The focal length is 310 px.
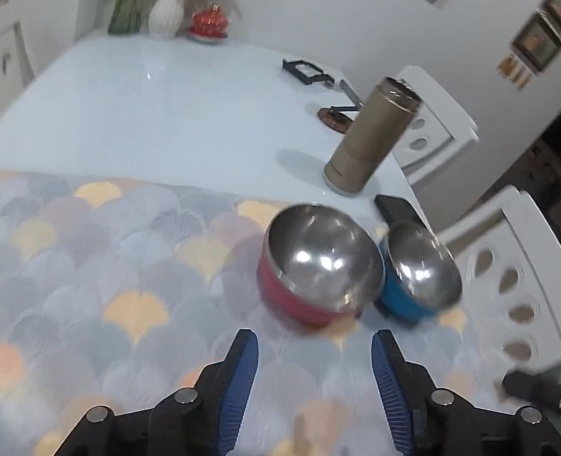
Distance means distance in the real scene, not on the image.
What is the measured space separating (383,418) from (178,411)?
0.263 m

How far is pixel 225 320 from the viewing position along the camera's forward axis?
26.9 cm

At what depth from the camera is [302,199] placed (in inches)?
16.96

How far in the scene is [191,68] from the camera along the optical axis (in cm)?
58.7

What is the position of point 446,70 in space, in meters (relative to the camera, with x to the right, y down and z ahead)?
(0.577, -0.591, 0.898)

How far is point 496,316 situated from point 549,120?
52.81 inches

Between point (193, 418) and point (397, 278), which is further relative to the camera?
point (397, 278)

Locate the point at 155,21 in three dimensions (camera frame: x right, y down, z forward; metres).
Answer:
(-0.330, -0.528, 0.611)

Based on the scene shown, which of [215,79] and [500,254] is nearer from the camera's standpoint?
[500,254]

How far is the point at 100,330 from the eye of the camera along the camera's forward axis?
0.725ft

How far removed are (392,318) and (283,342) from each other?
0.144 meters

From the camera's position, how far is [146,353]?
0.738 ft

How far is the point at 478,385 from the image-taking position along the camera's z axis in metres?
0.306

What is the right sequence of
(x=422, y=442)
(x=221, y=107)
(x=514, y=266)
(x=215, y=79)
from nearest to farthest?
(x=422, y=442) < (x=514, y=266) < (x=221, y=107) < (x=215, y=79)

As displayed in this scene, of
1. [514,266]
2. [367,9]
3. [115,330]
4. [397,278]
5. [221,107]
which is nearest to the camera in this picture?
[115,330]

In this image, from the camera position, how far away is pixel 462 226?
51.3 cm

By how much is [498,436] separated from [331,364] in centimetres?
23.7

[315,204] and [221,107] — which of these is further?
[221,107]

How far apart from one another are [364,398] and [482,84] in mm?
1225

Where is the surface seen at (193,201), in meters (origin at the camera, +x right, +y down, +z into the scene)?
(-0.099, -0.031, 0.341)

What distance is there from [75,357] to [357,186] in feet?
1.385

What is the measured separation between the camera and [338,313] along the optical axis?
0.253 meters

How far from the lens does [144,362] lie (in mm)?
219
